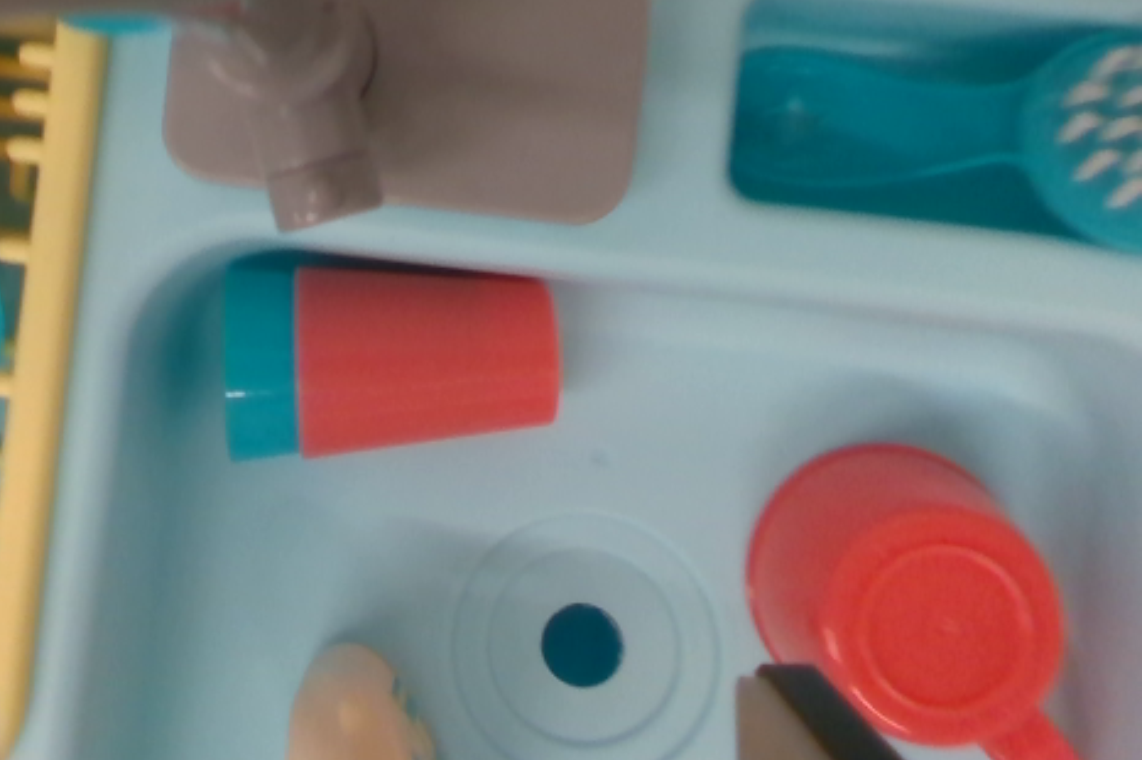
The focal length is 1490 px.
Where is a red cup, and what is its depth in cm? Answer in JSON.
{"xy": [888, 574], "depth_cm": 28.9}
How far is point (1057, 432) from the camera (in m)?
0.324
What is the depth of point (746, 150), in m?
0.307
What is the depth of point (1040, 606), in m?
0.287
